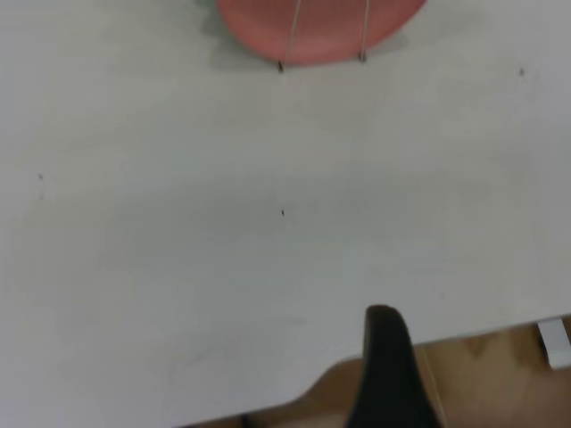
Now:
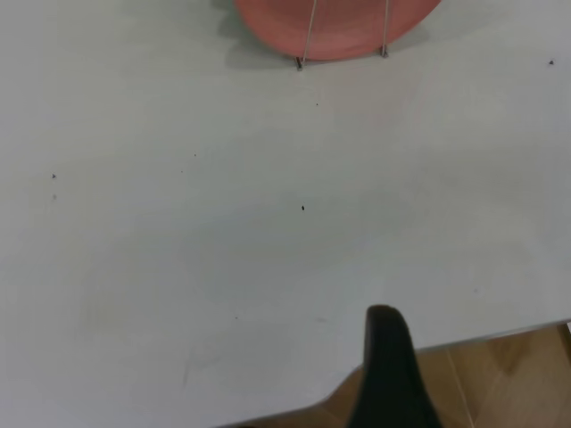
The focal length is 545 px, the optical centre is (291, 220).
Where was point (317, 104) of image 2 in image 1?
[297, 108]
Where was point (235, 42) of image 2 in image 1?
[217, 42]
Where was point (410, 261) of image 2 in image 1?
[384, 264]
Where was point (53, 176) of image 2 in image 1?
[41, 177]
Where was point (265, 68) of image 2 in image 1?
[247, 70]
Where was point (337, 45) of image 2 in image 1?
[318, 49]
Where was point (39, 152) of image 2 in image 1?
[24, 153]
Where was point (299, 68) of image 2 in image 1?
[280, 70]
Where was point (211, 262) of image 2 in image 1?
[194, 264]
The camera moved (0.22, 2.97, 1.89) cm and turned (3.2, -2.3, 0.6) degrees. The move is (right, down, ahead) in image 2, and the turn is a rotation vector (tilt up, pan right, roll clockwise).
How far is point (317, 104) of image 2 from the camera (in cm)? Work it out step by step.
Same point in image 1: (297, 108)
Lens distortion: small
Without the rotation = (297, 108) rotated by (-3.2, 2.3, -0.6) degrees = (318, 139)
Shift in y = 139 - 104 = 35 px
Pixels from centre = 139 - 220 = -81 px
Depth = (focal length · move down - pixels from centre · move ahead) / shift = (545 · 2.97 - (-81) · 1.89) / 35 = (1618.65 - (-153.09)) / 35 = 1771.74 / 35 = 50.6 cm
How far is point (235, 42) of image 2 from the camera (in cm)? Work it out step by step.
Same point in image 1: (217, 42)
Lens distortion: small
Without the rotation = (217, 42) rotated by (-3.2, 2.3, -0.6) degrees = (239, 77)
Shift in y = 77 - 42 = 35 px
Pixels from centre = 77 - 220 = -143 px
Depth = (focal length · move down - pixels from centre · move ahead) / shift = (545 · 2.97 - (-143) · 1.89) / 35 = (1618.65 - (-270.27)) / 35 = 1888.92 / 35 = 54.0 cm
